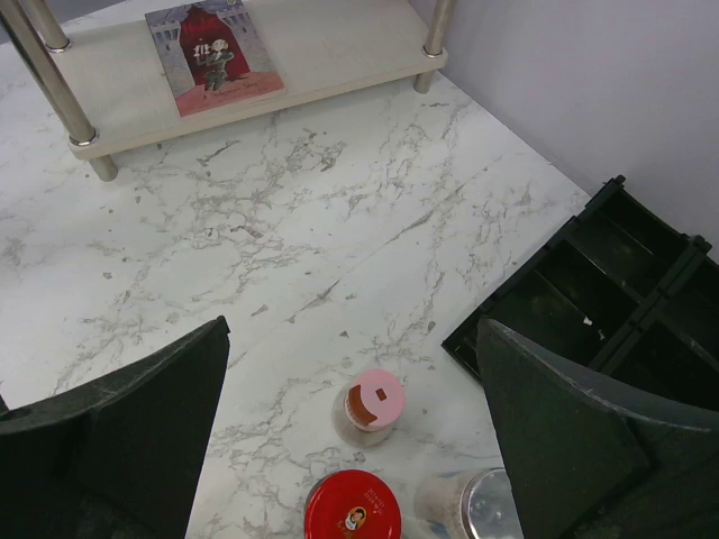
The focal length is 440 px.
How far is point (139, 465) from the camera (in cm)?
8.9
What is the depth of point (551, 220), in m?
0.59
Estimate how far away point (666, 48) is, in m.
0.46
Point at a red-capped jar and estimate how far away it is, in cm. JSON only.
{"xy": [351, 504], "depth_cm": 29.5}
